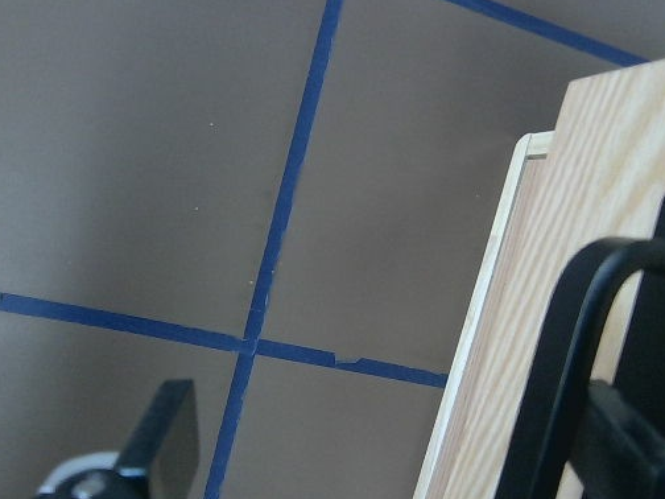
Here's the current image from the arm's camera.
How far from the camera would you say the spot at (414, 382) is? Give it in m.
The distance between the lens and the spot at (414, 382) is 0.395 meters.

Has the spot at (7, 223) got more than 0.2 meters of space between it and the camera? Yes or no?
yes

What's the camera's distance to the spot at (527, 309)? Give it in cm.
The distance from the camera to the spot at (527, 309) is 23.4 centimeters.

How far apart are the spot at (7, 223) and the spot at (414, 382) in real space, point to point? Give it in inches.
The spot at (414, 382) lies at a distance from the spot at (7, 223) of about 10.0 inches.

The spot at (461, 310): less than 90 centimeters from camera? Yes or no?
yes

